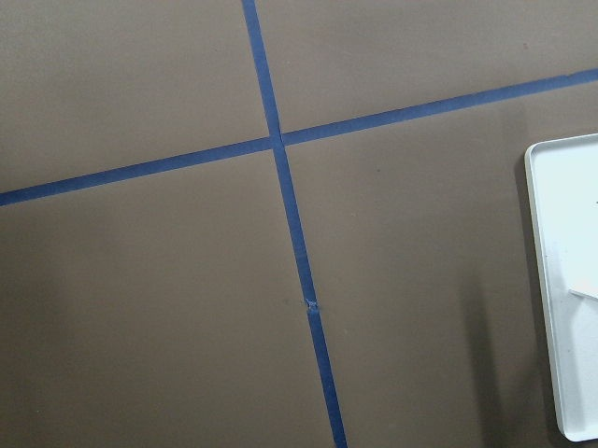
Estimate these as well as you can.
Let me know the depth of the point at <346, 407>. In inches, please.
13.7
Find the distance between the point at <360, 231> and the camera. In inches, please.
13.5
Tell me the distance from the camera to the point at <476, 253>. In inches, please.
13.5
